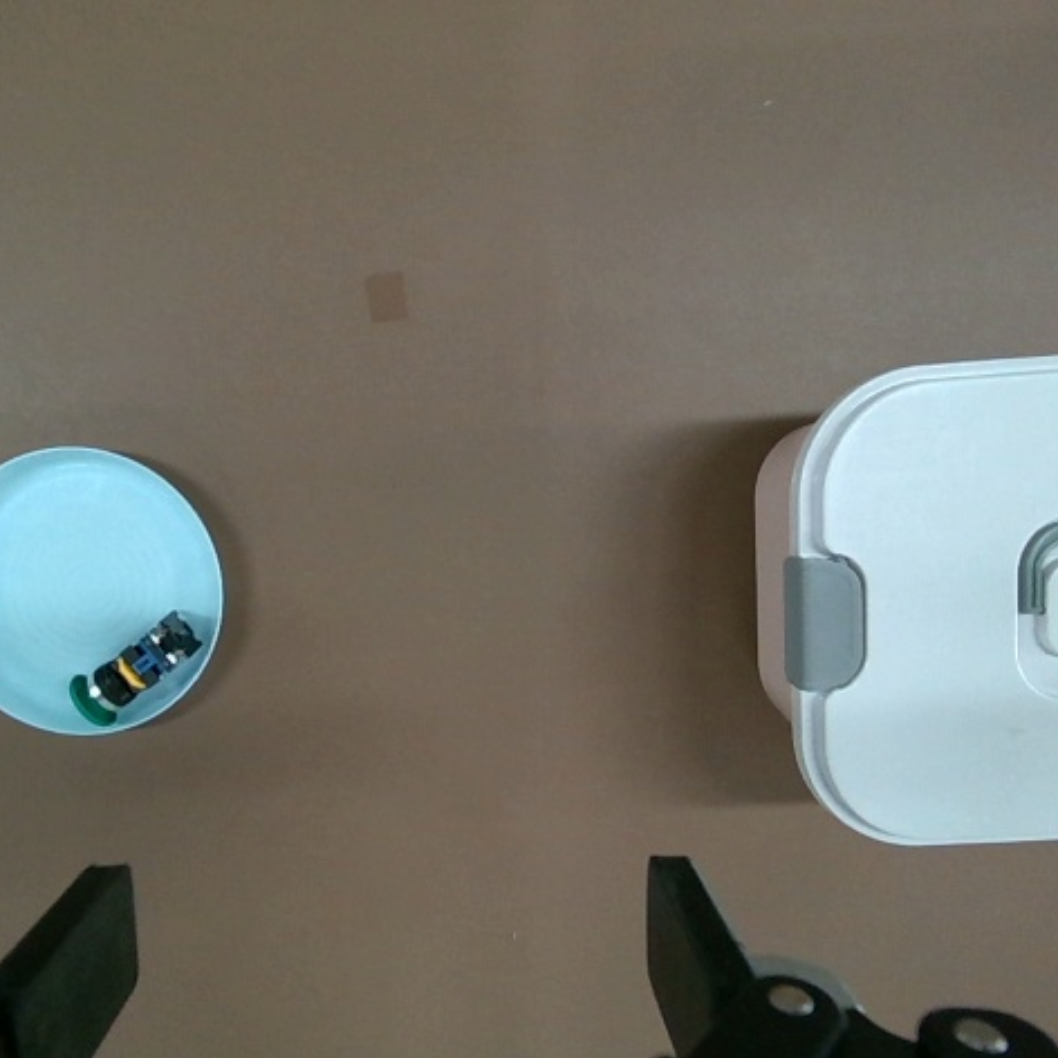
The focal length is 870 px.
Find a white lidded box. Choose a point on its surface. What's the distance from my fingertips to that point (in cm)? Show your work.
Where the fingertips would meet: pixel (396, 876), depth: about 16.4 cm
White lidded box: pixel (982, 608), depth: about 41.2 cm
Ahead = object depth - fingertip depth = 41.2 - 16.4 = 24.8 cm
Right of the fingertips: about 26.5 cm
Down from the fingertips: about -3.3 cm
Total distance = sqrt(ahead^2 + right^2 + down^2) = sqrt(24.8^2 + 26.5^2 + (-3.3)^2) = 36.4 cm
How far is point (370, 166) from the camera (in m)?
0.536
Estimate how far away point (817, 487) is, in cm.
40.8
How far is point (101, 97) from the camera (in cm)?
53.1
